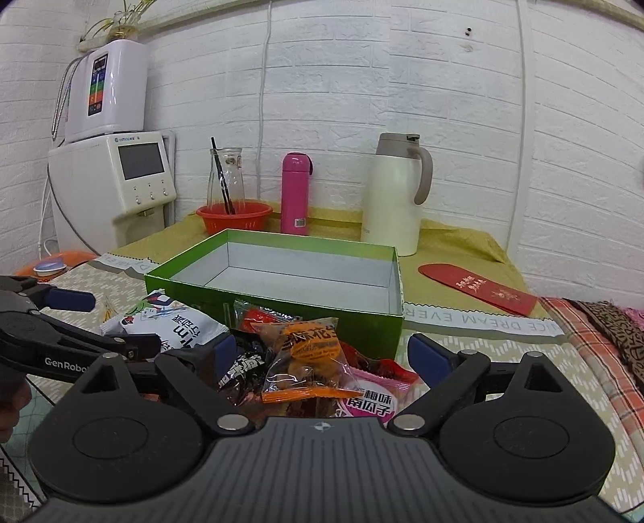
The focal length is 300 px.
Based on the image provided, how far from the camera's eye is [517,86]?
0.53 meters

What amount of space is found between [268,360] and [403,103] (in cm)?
64.8

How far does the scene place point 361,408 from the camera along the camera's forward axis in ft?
0.61

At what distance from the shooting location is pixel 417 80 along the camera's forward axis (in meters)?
0.59

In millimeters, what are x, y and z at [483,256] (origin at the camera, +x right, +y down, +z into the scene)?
(381, -11, 647)

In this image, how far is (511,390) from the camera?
0.204 ft

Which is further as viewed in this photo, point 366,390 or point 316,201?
point 316,201

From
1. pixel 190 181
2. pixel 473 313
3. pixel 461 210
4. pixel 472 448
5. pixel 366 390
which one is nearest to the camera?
pixel 472 448

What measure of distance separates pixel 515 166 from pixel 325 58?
0.54 metres

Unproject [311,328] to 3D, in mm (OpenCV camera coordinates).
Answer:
(-8, 46, 207)

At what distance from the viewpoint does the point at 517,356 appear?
295 millimetres

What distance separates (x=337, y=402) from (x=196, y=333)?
4.87 inches

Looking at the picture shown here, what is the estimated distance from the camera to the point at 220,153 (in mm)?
619

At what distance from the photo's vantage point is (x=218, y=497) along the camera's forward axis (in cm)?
3.4

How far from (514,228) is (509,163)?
0.538 feet

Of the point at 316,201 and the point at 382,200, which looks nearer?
the point at 382,200

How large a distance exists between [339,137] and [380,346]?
568mm

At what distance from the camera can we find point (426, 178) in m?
0.53

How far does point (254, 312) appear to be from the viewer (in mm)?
261

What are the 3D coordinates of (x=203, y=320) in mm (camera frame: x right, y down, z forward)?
(-100, 49, 234)

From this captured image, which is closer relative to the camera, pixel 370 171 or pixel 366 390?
pixel 366 390

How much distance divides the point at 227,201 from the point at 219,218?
0.228ft

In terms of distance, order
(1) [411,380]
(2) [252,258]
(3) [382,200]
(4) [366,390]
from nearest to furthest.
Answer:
(4) [366,390] < (1) [411,380] < (2) [252,258] < (3) [382,200]
